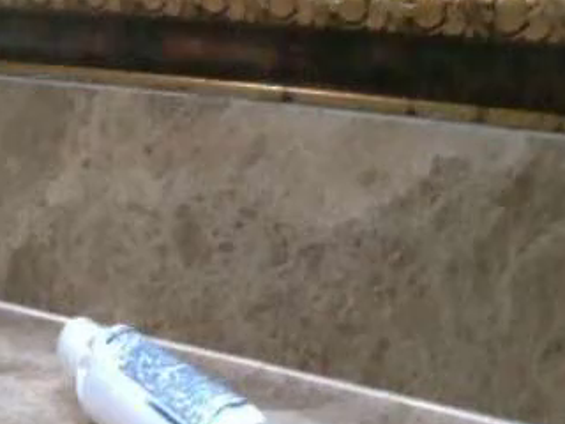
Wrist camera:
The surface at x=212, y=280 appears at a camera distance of 33.4 cm.
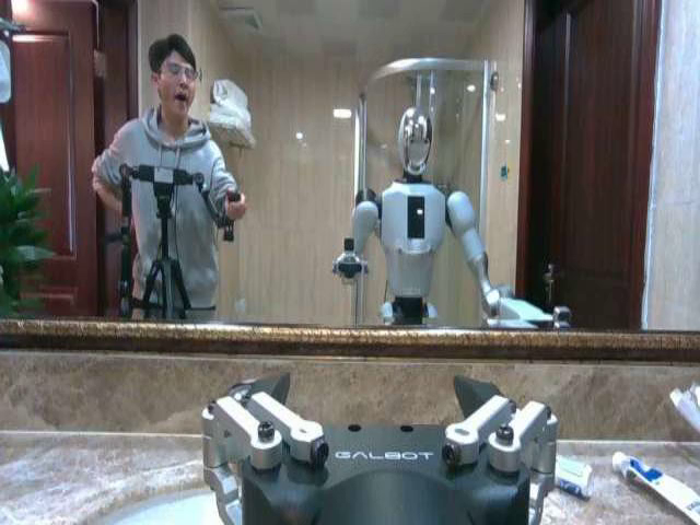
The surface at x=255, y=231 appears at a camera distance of 249.2 cm.
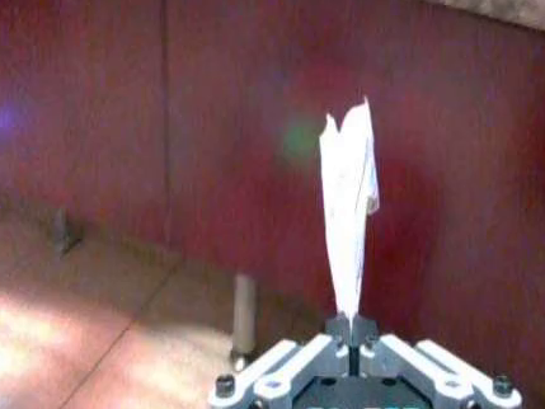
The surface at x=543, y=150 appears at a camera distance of 46.3 cm.
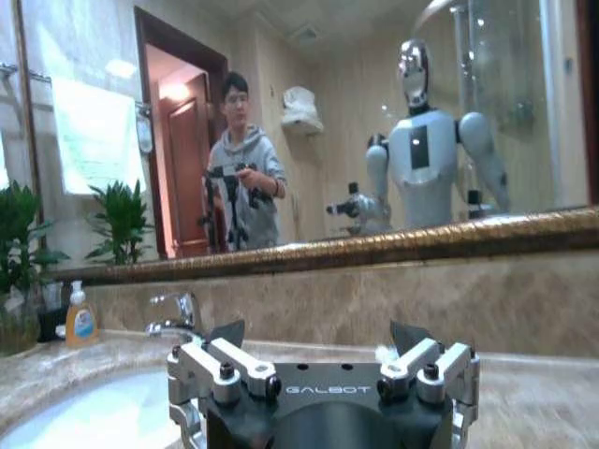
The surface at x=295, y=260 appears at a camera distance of 69.0 cm.
